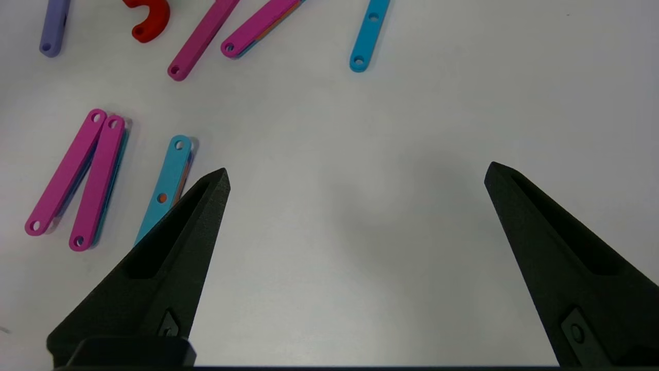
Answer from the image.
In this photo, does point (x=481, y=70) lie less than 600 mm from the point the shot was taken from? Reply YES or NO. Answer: YES
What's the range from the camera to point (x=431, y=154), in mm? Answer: The depth is 292 mm.
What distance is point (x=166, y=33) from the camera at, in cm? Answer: 35.1 cm.
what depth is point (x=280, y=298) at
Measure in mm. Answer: 274 mm from the camera.
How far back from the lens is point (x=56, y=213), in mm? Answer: 304 mm or so.
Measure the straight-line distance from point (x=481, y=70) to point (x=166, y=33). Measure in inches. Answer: approx 12.6 in
